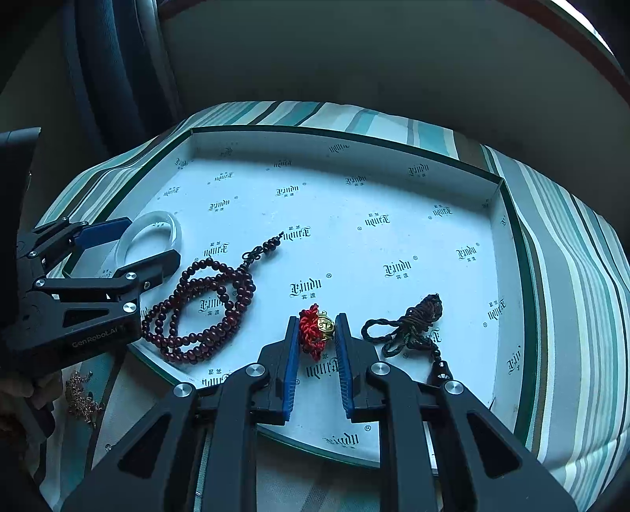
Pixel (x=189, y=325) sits 5.2 inches from the camera.
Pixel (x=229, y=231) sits 6.8 inches from the camera.
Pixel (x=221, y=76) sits 20.9 inches from the camera.
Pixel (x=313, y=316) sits 4.8 inches from the camera.
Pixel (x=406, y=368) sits 4.5 inches from the camera.
